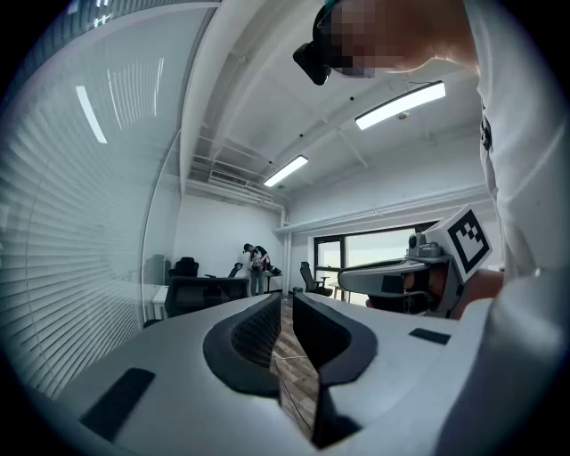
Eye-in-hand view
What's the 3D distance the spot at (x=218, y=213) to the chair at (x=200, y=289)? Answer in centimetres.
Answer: Approx. 317.9 cm.
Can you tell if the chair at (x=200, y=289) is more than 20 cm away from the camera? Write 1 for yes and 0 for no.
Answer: 1
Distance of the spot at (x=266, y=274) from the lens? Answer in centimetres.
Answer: Approx. 304.3 cm.
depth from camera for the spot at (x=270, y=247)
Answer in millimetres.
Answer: Approx. 4032 mm.
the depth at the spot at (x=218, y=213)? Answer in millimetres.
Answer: Approx. 3200 mm.
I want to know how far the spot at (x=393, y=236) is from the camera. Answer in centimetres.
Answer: Approx. 237.2 cm.
